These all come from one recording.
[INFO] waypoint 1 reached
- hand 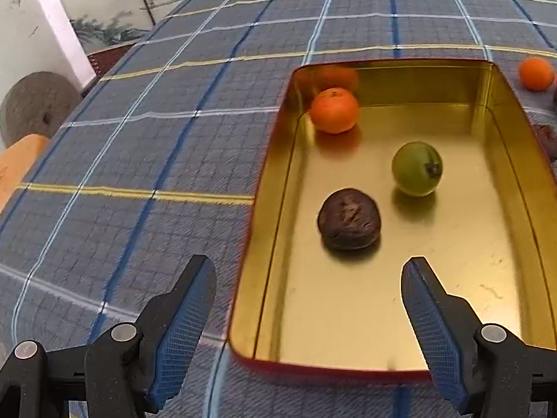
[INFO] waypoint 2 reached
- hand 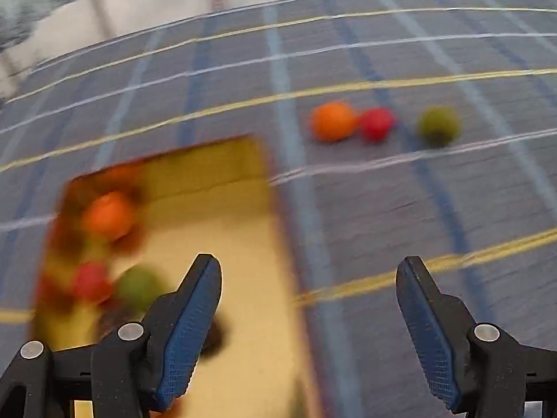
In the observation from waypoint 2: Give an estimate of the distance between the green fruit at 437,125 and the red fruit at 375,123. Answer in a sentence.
That's roughly 0.055 m.
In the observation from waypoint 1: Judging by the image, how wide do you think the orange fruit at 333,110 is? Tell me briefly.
Close to 0.040 m.
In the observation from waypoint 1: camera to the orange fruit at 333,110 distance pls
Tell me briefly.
Looks like 0.280 m.
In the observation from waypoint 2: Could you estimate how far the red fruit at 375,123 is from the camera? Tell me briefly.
Roughly 0.305 m from the viewpoint.
